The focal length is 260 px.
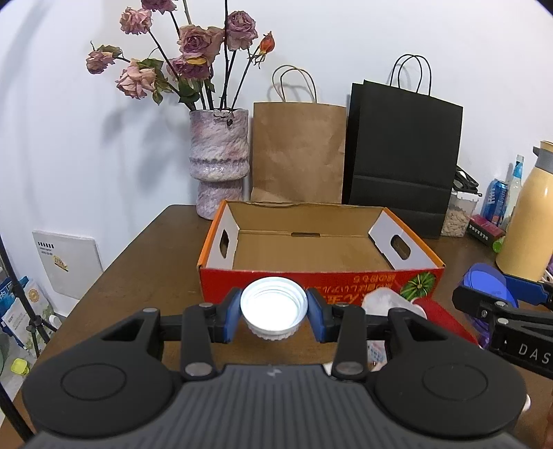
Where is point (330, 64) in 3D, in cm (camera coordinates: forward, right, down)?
(50.0, 13.0, -38.5)

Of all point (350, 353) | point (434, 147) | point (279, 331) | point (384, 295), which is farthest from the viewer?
point (434, 147)

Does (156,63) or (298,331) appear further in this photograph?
(156,63)

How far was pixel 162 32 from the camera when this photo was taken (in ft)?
1.517

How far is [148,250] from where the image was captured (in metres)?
0.432

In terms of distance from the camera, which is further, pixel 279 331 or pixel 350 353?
pixel 279 331

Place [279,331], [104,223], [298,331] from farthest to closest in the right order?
[104,223], [298,331], [279,331]

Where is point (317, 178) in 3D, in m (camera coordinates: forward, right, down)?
(0.544, 0.091, -0.112)

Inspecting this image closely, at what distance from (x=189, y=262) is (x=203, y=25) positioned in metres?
0.553

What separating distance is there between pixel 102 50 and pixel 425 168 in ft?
2.458

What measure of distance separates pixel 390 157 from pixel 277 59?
1.114 ft

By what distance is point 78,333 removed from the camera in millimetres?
239

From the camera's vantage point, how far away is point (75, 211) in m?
0.701

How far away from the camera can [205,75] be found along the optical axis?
1.238 ft

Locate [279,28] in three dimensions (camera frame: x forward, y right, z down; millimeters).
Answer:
(465, 11, -469)

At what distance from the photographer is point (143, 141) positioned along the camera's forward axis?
1.966 ft

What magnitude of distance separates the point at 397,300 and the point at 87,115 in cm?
86.1

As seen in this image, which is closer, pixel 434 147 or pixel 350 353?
pixel 350 353

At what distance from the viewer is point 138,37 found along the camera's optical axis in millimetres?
464

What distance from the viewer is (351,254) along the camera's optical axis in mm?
465

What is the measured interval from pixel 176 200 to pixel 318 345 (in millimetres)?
553

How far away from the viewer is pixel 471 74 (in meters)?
0.454

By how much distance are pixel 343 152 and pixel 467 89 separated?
43.7cm
